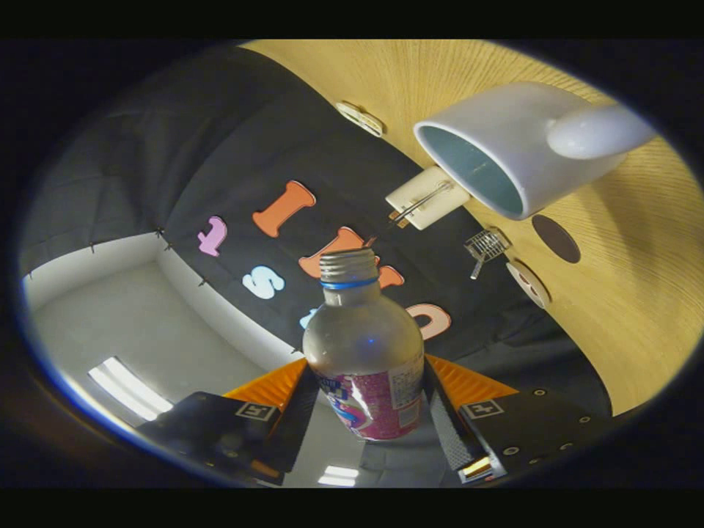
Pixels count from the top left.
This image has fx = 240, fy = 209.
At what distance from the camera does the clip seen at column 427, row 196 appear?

about 49.2 cm

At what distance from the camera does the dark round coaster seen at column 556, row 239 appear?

about 27.5 cm

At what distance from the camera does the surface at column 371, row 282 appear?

about 10.9 cm

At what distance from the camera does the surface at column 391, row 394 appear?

about 10.2 cm

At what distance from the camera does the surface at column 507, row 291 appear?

about 104.1 cm

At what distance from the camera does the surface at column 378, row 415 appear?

about 10.5 cm

